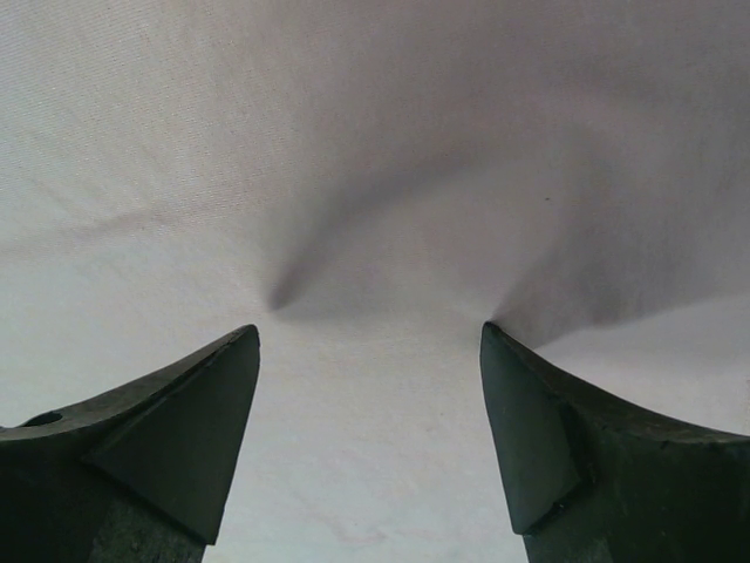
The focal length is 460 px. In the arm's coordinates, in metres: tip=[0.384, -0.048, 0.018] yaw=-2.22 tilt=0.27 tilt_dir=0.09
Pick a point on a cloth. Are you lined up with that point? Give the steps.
Cloth: pixel (370, 178)
Where the gripper would land: (371, 323)
Offset right in the picture ≈ 0.002 m
Offset up in the picture ≈ 0.054 m
Picture right, in the arm's axes = (cos(yaw), sin(yaw)) = (cos(-2.22), sin(-2.22)) = (-0.605, -0.797)
Picture up, in the arm's axes = (-sin(yaw), cos(yaw)) = (0.797, -0.605)
Move = offset right · picture right + offset up · picture up = 0.002 · (-0.605, -0.797) + 0.054 · (0.797, -0.605) = (0.042, -0.034) m
Goal = tip + move = (0.384, -0.048) + (0.042, -0.034) = (0.426, -0.082) m
Length of the move = √(0.042² + (-0.034)²) = 0.054 m
Lined up (within 0.02 m)? 0.054 ≥ 0.02, so no
